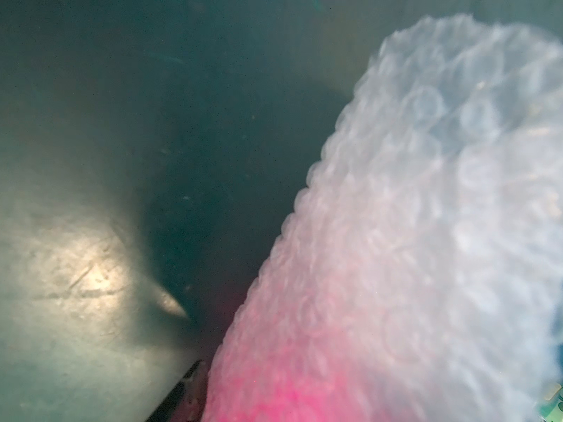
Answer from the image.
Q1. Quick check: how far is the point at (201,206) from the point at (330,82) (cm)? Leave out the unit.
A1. 6.4

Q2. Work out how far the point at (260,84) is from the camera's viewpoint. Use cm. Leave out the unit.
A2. 8.0

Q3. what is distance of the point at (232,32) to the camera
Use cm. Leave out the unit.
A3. 7.2

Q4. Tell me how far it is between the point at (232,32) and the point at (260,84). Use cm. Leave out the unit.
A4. 1.6

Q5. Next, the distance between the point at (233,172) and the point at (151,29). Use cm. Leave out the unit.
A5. 4.3

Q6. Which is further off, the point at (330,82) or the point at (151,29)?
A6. point at (330,82)

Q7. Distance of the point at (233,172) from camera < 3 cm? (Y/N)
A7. N

